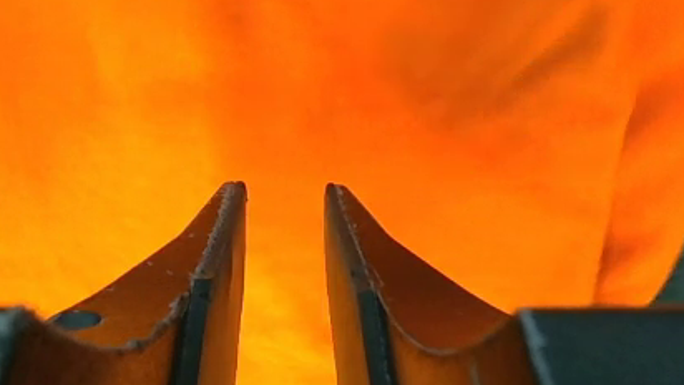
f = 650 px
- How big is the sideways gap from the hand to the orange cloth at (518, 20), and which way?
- Right by 5.4 cm
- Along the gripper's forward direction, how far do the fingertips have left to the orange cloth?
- Approximately 2.9 cm
